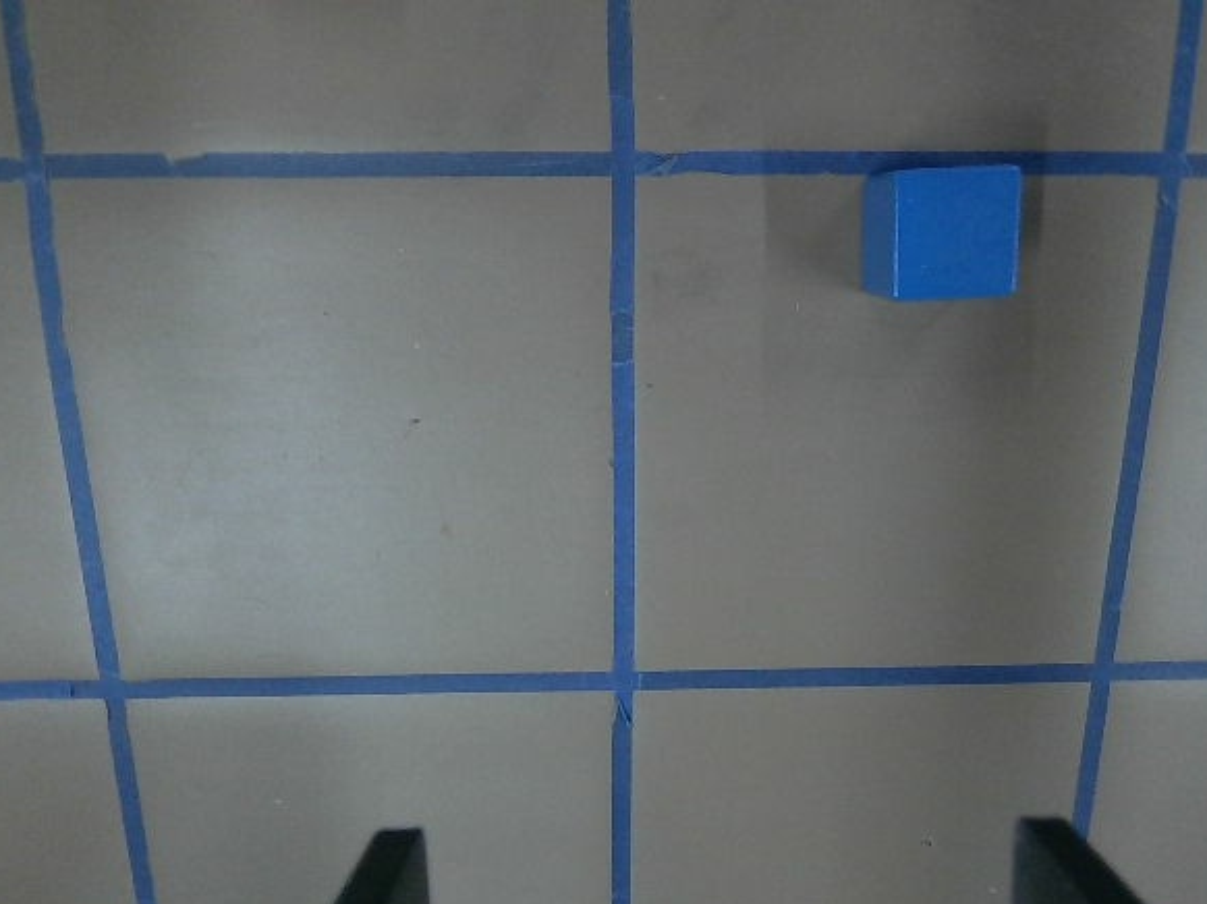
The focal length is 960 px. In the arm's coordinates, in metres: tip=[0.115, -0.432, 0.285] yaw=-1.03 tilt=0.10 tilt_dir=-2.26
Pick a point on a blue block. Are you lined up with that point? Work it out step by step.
Blue block: pixel (940, 227)
Going straight down, the gripper lands at: (649, 496)
Error right in the image ≈ 0.112 m
Error up in the image ≈ 0.113 m
Image right, in the arm's axes = (cos(yaw), sin(yaw)) = (cos(-1.03), sin(-1.03)) = (0.515, -0.857)
Image up, in the arm's axes = (-sin(yaw), cos(yaw)) = (0.857, 0.515)
Move = error right × image right + error up × image up = 0.112 × (0.515, -0.857) + 0.113 × (0.857, 0.515) = (0.155, -0.038) m
Target = tip + move = (0.115, -0.432) + (0.155, -0.038) = (0.270, -0.470) m
Distance to move = √(0.155² + (-0.038)²) = 0.160 m
Lined up (within 0.02 m)? 0.160 ≥ 0.02, so no
